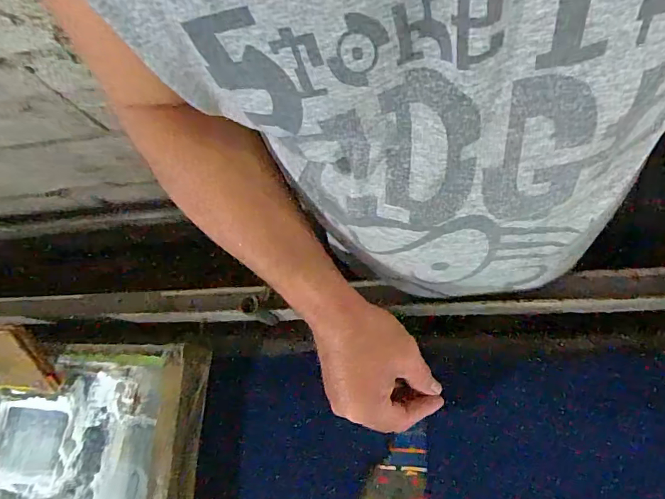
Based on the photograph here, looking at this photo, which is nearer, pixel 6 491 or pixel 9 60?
pixel 6 491

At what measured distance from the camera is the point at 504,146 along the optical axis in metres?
0.274

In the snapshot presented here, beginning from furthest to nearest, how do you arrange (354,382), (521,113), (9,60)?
1. (9,60)
2. (354,382)
3. (521,113)

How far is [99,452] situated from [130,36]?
1.481ft

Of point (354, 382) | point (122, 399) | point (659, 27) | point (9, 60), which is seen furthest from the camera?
point (9, 60)

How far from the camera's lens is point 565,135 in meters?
0.263

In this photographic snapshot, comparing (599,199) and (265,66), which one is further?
(599,199)

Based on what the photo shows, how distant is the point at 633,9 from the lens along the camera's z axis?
210 millimetres

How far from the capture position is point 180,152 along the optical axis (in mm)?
395

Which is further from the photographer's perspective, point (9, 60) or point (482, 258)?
point (9, 60)

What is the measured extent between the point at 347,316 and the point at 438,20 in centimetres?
22.9

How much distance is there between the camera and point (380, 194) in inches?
12.89

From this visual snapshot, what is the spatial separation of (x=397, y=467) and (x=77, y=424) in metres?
0.382

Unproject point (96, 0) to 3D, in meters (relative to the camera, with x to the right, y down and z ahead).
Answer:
(-0.119, -0.125, 0.264)

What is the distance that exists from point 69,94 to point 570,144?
0.920 metres

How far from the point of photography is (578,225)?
327mm

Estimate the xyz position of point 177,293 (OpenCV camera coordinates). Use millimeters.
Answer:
(-185, 56, 568)

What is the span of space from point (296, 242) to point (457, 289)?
149 mm

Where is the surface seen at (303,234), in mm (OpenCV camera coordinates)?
(-23, -11, 402)

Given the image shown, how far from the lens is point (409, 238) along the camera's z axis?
0.337 meters

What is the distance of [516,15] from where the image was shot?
0.215 m

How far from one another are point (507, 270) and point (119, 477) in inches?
18.35

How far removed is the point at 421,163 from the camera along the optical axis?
11.54 inches
